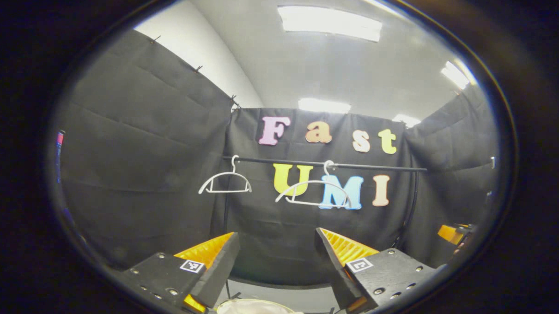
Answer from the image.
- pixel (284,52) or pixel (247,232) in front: pixel (247,232)
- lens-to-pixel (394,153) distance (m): 1.168
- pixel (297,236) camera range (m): 1.011
